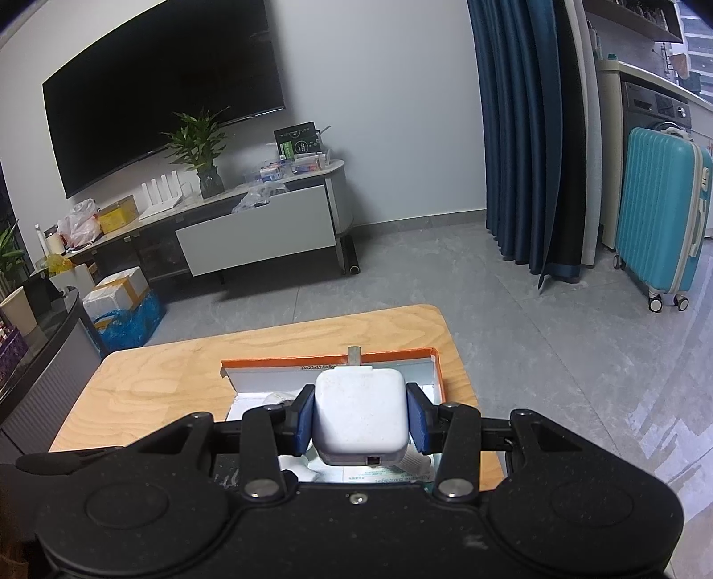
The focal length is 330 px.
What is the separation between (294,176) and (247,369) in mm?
1046

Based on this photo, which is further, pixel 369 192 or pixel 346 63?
pixel 369 192

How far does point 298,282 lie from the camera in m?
1.41

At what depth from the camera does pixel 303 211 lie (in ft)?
3.69

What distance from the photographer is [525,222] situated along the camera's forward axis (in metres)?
1.13

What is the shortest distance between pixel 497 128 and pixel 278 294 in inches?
45.92

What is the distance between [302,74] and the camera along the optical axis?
3.971 ft

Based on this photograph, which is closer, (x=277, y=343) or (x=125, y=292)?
(x=277, y=343)

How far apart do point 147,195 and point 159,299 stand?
547 millimetres

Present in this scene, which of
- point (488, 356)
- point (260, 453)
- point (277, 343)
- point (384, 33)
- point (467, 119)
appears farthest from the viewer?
point (467, 119)

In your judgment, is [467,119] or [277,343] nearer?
[277,343]

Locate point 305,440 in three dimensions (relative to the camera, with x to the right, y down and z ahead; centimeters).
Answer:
(-1.7, 4.1, 10.0)

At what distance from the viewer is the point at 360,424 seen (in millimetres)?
114

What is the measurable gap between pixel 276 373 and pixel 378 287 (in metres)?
0.97

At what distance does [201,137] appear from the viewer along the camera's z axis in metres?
1.12

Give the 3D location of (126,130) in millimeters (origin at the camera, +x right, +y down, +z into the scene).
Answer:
(-1162, -916, 1170)

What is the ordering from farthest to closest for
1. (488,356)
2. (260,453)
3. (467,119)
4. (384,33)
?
(467,119) > (384,33) > (488,356) > (260,453)

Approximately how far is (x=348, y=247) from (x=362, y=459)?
1.49m

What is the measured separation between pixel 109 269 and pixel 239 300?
28.02 inches

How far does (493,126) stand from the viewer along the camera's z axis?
45.66 inches

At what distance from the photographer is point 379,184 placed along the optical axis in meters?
1.55

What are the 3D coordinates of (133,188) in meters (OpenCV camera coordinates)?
(-1.199, -0.665, 1.385)

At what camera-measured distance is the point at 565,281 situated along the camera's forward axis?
1.10m
